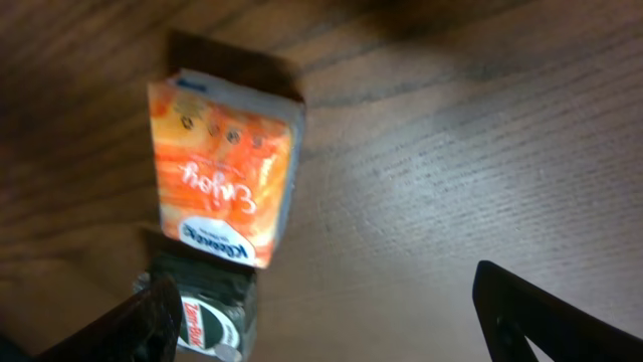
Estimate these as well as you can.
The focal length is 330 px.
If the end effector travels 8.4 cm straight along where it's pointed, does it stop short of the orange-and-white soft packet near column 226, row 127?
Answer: nope
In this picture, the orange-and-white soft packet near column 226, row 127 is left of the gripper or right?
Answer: left
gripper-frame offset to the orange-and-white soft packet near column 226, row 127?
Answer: left: 3.2 cm, then up: 4.1 cm, then forward: 3.7 cm
